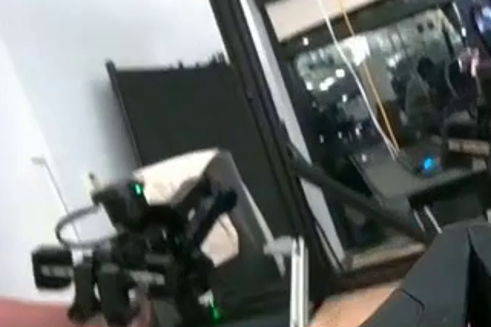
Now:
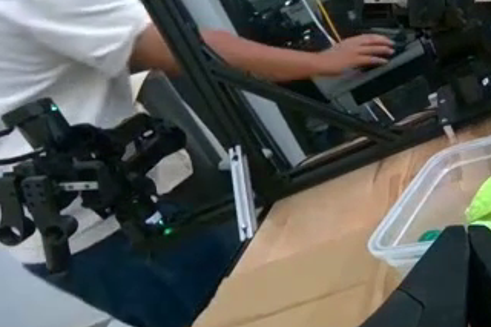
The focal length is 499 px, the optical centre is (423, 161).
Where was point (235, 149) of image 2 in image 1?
[297, 240]
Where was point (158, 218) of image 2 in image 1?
[209, 297]
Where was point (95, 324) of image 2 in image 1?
out of view
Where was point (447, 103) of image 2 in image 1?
out of view
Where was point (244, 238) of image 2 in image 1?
out of view
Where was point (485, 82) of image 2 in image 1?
out of view
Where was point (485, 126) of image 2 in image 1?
out of view
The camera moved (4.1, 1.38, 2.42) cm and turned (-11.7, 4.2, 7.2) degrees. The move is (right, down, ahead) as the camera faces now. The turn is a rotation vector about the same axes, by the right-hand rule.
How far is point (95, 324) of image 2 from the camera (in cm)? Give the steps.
In image 1: out of view, so can't triangulate
Depth ≈ 306.6 cm
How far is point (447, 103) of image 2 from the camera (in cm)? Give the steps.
In image 1: out of view, so can't triangulate
Depth ≈ 79.3 cm
